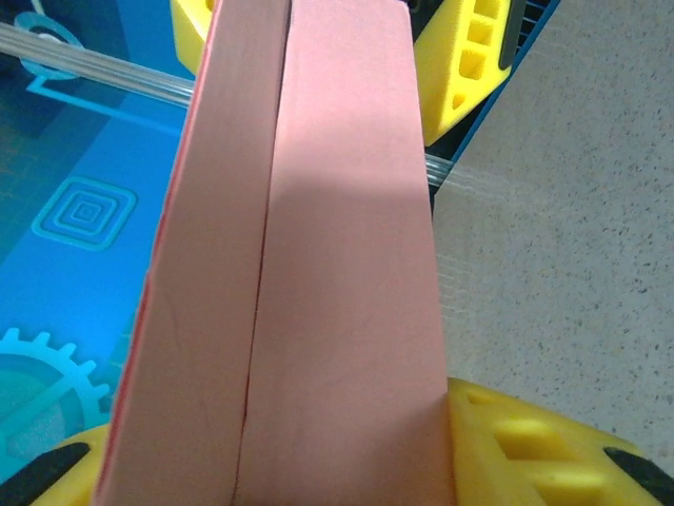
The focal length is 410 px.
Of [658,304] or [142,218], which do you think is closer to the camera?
[658,304]

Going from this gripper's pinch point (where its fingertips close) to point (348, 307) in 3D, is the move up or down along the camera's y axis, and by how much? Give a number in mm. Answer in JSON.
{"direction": "up", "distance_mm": 23}

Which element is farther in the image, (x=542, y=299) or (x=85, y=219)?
(x=85, y=219)

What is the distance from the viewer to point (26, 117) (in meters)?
0.682

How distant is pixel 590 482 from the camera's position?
0.054m

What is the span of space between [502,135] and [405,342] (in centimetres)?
51.4

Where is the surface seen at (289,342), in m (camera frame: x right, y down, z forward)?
(-0.009, 0.017, 0.076)

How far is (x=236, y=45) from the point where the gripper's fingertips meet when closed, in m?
0.087

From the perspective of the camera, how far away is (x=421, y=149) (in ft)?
0.346

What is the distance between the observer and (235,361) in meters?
0.069

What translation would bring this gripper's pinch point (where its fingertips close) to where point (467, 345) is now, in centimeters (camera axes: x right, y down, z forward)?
(14.1, 6.7, 35.5)

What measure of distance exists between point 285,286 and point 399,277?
0.078 ft

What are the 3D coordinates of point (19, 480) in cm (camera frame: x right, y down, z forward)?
(-4.2, 3.0, 5.4)

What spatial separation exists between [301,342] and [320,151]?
0.047m

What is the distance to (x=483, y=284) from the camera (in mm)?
451

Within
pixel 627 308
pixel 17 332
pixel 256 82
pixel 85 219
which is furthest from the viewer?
pixel 85 219

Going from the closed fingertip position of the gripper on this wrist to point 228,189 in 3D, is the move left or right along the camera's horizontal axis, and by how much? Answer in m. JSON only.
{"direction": "left", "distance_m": 0.023}

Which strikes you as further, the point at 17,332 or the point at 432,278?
the point at 17,332

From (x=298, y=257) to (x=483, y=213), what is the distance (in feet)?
1.541

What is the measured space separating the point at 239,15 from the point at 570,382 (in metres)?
0.291

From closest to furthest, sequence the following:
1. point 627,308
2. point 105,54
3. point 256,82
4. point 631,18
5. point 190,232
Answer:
point 190,232
point 256,82
point 627,308
point 631,18
point 105,54

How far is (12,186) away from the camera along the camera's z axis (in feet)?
2.028

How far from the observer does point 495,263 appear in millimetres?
441

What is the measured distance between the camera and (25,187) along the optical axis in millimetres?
622

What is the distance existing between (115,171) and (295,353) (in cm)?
70.6

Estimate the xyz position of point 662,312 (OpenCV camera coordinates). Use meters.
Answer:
(0.177, 0.033, 0.221)

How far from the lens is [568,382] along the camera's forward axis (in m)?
0.277
